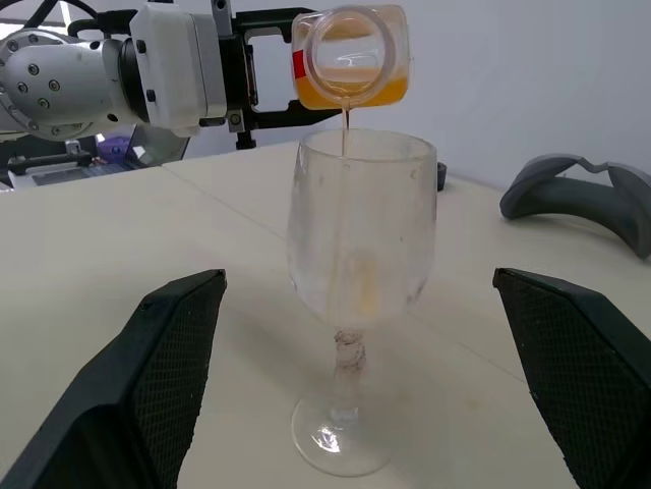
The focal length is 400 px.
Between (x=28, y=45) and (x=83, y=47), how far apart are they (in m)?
0.028

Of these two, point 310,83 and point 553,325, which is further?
point 310,83

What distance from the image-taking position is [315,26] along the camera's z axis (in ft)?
0.505

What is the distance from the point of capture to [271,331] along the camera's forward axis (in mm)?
325

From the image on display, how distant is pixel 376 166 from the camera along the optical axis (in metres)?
0.145

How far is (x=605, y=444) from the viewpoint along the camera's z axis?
0.063 meters

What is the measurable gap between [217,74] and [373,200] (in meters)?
0.109

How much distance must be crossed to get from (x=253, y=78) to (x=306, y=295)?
0.125m

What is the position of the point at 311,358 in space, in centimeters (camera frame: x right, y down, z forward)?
(-0.5, 8.8, 30.2)

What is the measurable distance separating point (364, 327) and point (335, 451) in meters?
0.106

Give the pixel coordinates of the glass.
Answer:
[362,246]

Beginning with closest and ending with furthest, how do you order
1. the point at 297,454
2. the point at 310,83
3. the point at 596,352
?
the point at 596,352 < the point at 310,83 < the point at 297,454

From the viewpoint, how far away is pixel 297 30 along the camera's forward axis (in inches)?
6.27

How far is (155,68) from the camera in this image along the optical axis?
0.185 m

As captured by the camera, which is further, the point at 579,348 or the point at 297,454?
the point at 297,454

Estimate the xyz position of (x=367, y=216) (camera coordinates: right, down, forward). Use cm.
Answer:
(1.9, -1.0, 15.4)

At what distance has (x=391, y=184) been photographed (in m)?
0.149

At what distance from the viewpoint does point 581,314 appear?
2.74 inches
